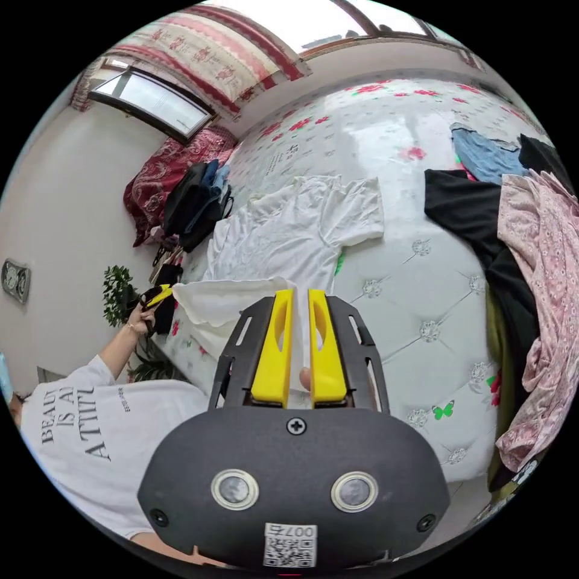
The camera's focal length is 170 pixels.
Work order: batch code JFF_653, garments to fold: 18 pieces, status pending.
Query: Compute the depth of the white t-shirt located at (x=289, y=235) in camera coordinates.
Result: 17.3 inches
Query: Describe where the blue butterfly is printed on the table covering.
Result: The butterfly printed on the covering is green, not blue, and it is at the lower right, near the hanging clothes.
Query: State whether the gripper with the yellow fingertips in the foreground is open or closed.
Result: Slightly open
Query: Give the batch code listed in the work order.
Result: The batch code is JFF_653.
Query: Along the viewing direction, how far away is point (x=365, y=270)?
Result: 11.6 inches
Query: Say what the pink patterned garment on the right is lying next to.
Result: The pink patterned garment is lying next to a black garment.
